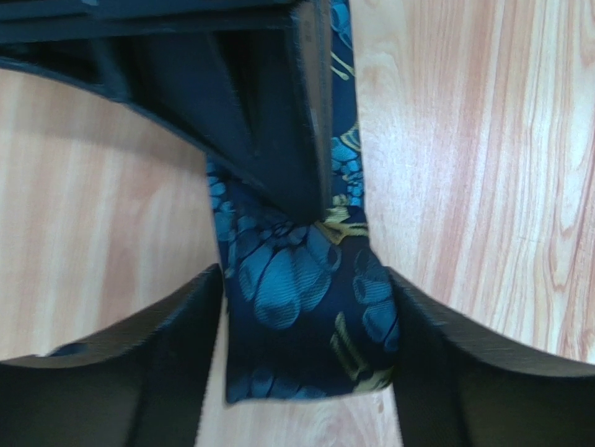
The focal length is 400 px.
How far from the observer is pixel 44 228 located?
0.18 metres

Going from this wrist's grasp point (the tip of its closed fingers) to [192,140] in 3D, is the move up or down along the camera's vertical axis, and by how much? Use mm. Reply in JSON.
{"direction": "up", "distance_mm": 48}

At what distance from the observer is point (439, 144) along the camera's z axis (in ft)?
0.58

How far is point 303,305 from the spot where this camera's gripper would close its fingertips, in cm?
2.9

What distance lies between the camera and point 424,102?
178 mm

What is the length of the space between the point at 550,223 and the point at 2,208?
0.796 ft

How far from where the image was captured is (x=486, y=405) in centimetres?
6.4

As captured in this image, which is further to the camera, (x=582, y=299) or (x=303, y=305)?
(x=582, y=299)

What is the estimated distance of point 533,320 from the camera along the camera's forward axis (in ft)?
0.58

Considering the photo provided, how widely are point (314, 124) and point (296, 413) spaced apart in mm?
125

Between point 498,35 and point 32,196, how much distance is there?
8.62 inches

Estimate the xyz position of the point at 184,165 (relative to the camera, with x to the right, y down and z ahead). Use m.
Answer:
(-0.050, -0.025, 0.178)

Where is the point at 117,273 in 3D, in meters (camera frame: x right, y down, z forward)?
(-0.079, 0.022, 0.177)

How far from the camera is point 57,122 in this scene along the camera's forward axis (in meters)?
0.18

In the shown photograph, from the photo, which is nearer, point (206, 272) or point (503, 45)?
point (206, 272)

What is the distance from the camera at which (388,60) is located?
17.8 cm

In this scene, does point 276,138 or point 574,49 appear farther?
point 574,49

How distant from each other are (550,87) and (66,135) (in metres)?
0.22

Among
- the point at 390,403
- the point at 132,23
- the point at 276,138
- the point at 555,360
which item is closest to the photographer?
the point at 555,360

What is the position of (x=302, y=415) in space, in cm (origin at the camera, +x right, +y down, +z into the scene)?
(0.2, 8.4, 17.5)

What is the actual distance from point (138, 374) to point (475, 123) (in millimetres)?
166

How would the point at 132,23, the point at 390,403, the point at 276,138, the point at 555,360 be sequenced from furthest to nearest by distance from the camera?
the point at 390,403 → the point at 276,138 → the point at 132,23 → the point at 555,360

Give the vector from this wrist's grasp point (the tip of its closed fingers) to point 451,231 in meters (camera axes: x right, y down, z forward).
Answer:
(0.067, -0.017, 0.028)

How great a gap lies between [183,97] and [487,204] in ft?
0.44

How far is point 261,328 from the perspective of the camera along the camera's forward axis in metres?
0.12

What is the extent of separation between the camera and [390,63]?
17.8cm

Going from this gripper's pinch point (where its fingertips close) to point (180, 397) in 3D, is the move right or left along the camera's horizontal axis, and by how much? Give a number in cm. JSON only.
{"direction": "left", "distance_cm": 3.1}
